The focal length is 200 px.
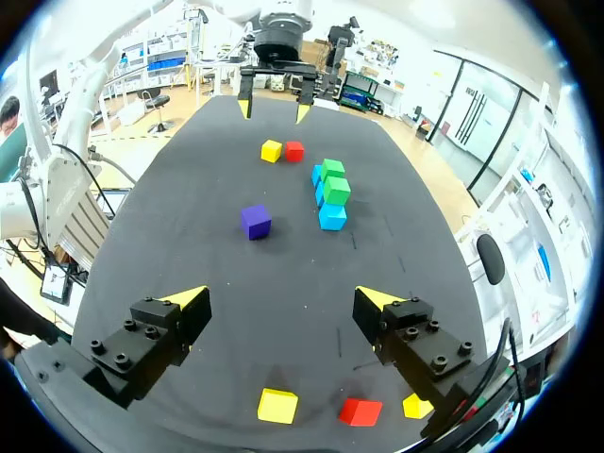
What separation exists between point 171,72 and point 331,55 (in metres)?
3.288

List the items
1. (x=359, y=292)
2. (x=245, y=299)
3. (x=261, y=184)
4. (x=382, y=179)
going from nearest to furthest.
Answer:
(x=359, y=292)
(x=245, y=299)
(x=261, y=184)
(x=382, y=179)

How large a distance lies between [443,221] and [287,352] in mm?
444

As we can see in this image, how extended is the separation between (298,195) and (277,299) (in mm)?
178

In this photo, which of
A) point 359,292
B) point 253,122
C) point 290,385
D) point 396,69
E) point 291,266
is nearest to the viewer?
point 359,292

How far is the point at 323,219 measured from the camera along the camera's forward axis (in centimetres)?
28.8

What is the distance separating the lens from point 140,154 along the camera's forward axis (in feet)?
4.940

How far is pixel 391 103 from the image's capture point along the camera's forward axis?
3.685 meters

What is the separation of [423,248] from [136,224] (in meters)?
0.486

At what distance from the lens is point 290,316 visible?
20.5cm

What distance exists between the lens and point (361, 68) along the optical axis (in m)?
3.127

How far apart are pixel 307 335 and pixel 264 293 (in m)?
0.068

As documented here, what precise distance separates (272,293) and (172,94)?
4090 millimetres

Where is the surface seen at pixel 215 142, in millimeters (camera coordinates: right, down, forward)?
(-162, -170, 398)

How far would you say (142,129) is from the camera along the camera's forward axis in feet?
5.951

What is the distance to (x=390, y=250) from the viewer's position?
0.955ft

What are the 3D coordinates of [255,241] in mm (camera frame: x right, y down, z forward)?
(-44, 28, 261)

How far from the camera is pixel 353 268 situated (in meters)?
0.260

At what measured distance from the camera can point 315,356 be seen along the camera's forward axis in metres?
0.178

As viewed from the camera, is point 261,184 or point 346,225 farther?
point 261,184

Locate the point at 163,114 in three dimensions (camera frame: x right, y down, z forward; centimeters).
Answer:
(-175.7, -147.9, 211.1)

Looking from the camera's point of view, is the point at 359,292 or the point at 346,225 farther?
the point at 346,225
